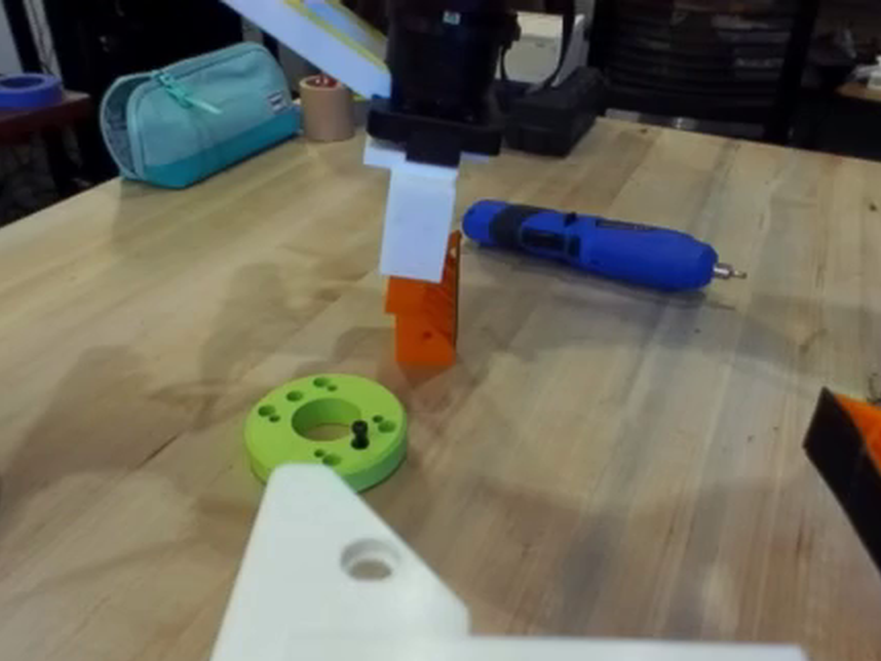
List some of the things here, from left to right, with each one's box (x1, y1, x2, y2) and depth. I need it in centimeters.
teal pencil case: [101, 43, 300, 189]; 71.1 cm
green round disc: [244, 374, 407, 493]; 42.6 cm
brown tape roll: [300, 74, 355, 142]; 82.8 cm
blue electric screwdriver: [462, 201, 745, 291]; 56.5 cm
black mesh chair: [591, 0, 817, 144]; 175.0 cm

